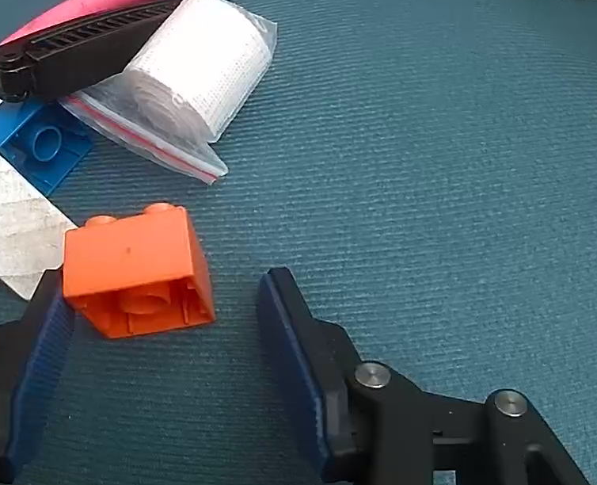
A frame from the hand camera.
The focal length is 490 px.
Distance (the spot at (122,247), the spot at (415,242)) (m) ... 0.080
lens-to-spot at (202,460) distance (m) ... 0.109
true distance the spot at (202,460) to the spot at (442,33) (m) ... 0.179
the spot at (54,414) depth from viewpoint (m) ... 0.114
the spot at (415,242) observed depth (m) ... 0.137
